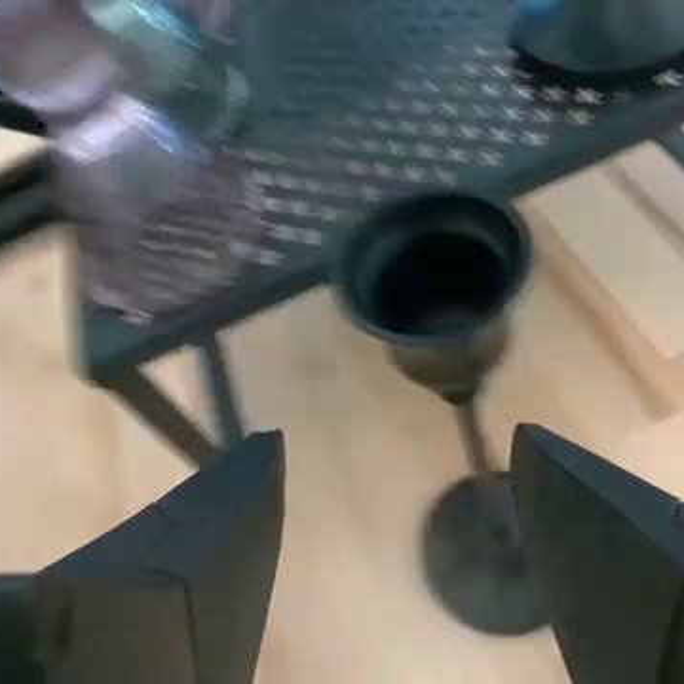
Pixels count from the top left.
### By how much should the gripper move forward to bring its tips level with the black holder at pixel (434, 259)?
7.7 centimetres

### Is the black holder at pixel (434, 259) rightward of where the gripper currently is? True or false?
True

